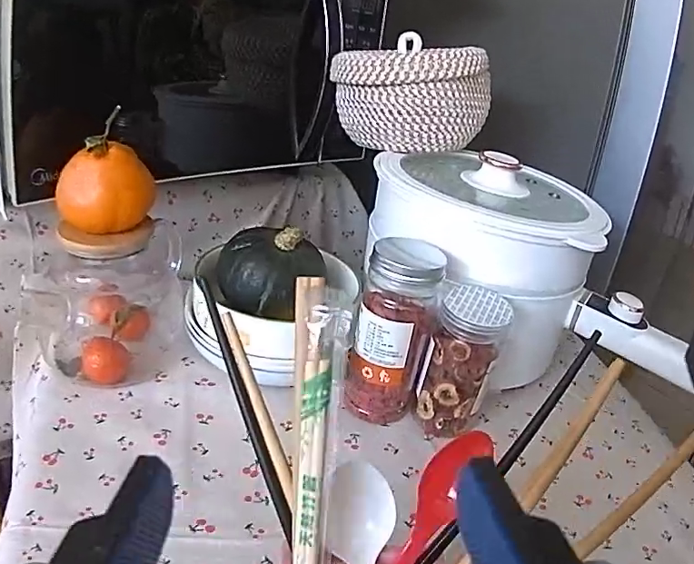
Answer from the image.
Depth to the spot at pixel (404, 377), please. Give it in metres.
=> It's roughly 0.443 meters from the lens.
Please tell me whether the spot at pixel (612, 468) or the spot at pixel (645, 227) is farther from the camera.
=> The spot at pixel (645, 227), by depth.
Pick the nearer of the spot at pixel (677, 179) and the spot at pixel (40, 356).
=> Should be the spot at pixel (40, 356).
Q: distance between the spot at pixel (40, 356) and the spot at pixel (645, 227), in metres?
=> Looks like 0.784 meters.
